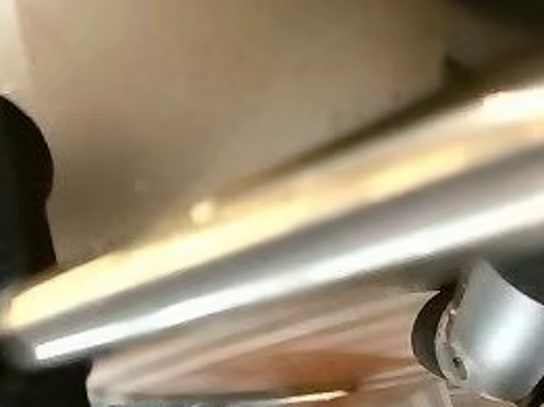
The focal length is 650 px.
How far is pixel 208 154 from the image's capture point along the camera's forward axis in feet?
0.27

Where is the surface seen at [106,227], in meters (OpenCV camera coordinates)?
(-0.022, 0.003, 0.086)

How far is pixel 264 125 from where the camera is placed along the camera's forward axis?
81 millimetres

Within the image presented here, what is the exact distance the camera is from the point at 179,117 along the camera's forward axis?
8.3 centimetres

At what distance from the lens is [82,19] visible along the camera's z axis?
87 mm

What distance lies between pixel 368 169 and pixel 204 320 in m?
0.02

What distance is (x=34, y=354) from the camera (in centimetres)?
6.1

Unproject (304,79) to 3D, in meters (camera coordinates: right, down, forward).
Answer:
(0.004, -0.014, 0.080)

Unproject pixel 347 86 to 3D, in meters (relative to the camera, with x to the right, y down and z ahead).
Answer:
(0.009, -0.014, 0.078)

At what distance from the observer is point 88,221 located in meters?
0.09

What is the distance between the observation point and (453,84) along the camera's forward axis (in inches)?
2.85

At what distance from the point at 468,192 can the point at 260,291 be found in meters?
0.02

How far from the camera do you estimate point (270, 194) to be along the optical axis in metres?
0.05

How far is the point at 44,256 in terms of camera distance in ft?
0.23
